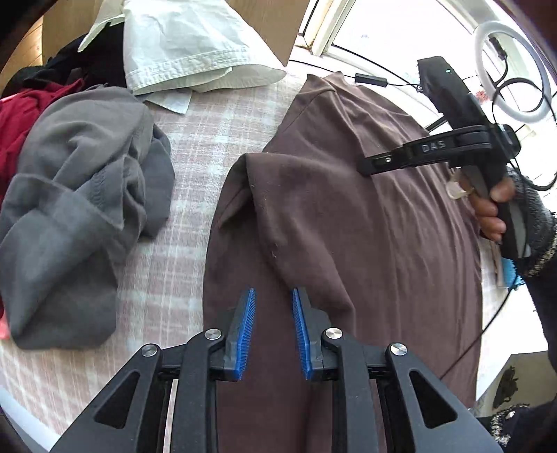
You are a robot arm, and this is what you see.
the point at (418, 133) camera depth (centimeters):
33.3
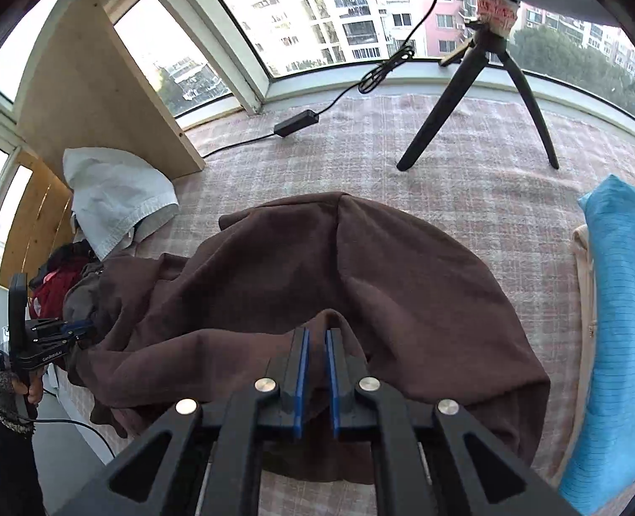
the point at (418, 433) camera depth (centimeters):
6.5
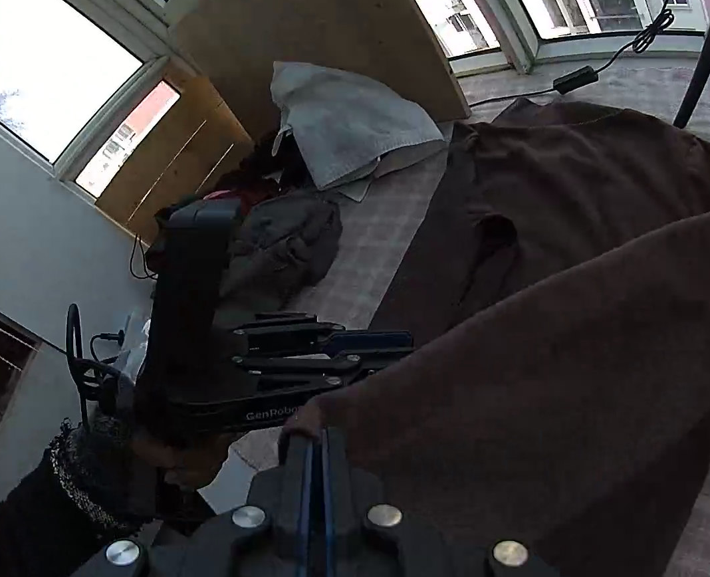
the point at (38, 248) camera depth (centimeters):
76.8
